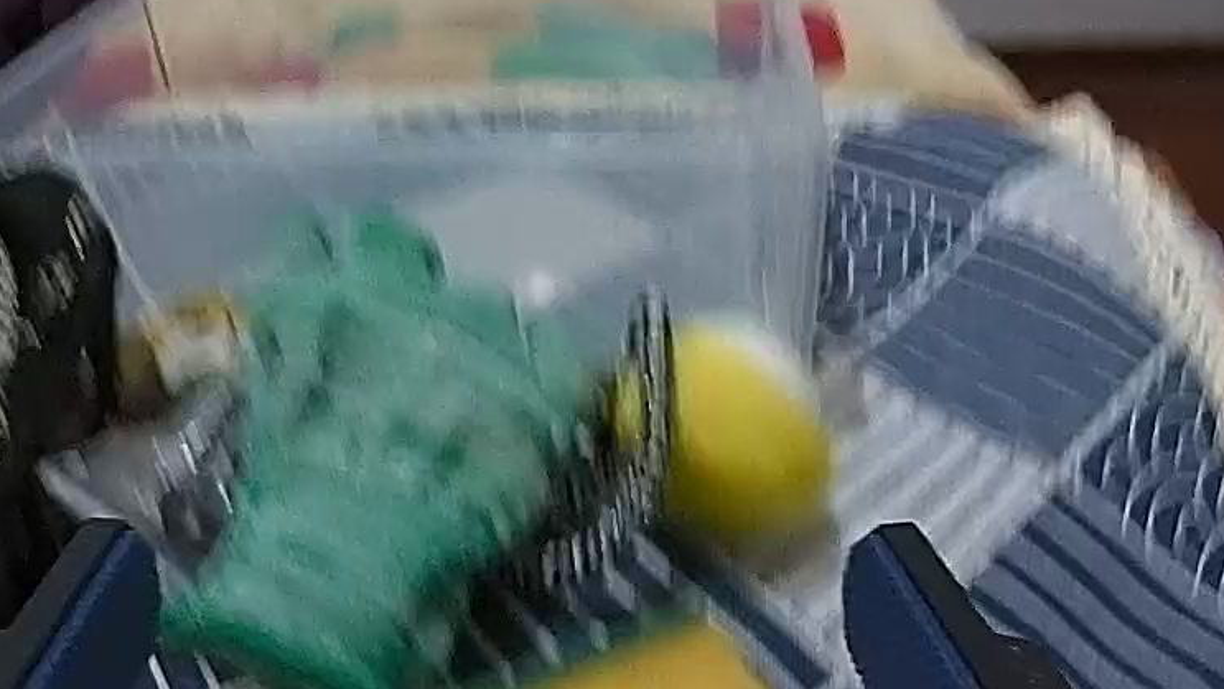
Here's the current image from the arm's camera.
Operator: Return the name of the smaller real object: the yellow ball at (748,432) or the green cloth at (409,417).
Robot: yellow ball
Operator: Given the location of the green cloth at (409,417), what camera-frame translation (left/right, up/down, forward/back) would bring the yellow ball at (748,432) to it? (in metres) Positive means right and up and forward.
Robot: -0.065, +0.003, +0.005
